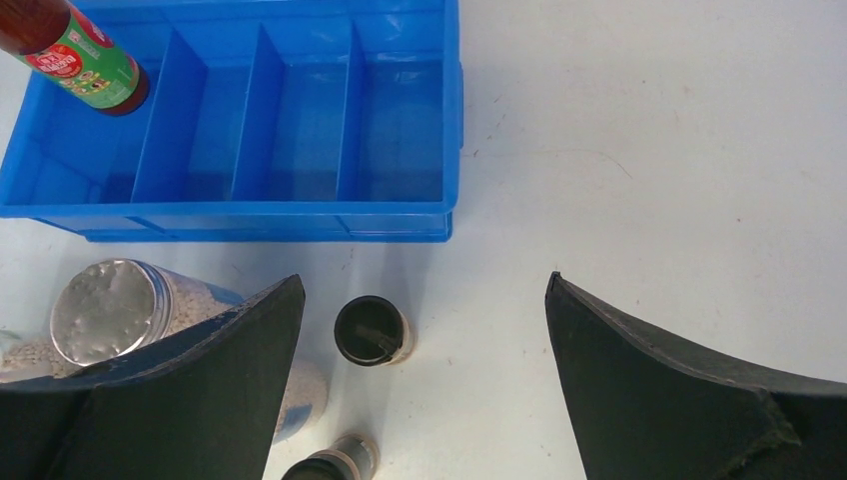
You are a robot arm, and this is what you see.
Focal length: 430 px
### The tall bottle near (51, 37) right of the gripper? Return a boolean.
False

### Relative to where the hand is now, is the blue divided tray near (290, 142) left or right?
I'd say left.

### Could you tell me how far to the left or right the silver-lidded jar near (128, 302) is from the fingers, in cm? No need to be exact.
15 centimeters to the left or so.

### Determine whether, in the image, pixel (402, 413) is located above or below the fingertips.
Pixel (402, 413) appears below the fingertips in the image.

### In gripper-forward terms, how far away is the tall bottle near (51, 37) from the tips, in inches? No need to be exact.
Still 8 inches.

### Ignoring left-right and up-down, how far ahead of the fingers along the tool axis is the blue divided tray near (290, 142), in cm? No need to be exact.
Close to 25 centimeters.

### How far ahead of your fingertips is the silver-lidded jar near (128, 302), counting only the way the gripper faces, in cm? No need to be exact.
About 3 centimeters along the axis.

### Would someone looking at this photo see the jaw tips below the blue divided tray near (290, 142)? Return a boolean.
True.

